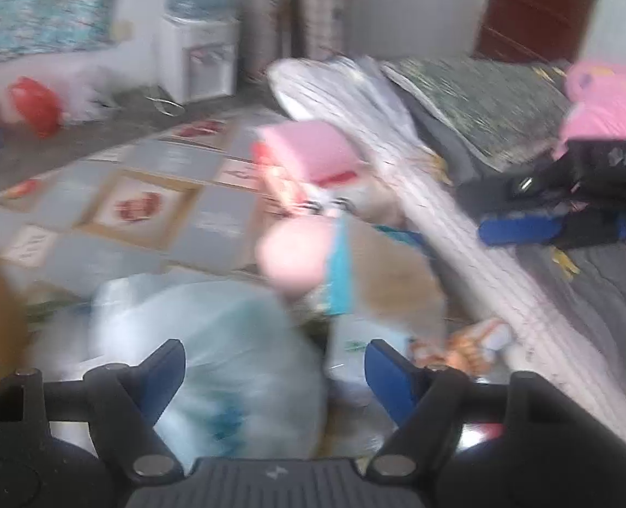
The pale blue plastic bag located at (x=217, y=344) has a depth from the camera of 25.1 cm.
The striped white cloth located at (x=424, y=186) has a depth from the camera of 46.2 cm.
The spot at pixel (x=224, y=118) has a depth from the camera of 63.4 cm.
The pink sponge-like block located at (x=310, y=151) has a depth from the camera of 45.0 cm.
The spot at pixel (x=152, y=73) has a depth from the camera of 158.7 cm.
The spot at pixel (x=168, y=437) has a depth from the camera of 22.8 cm.
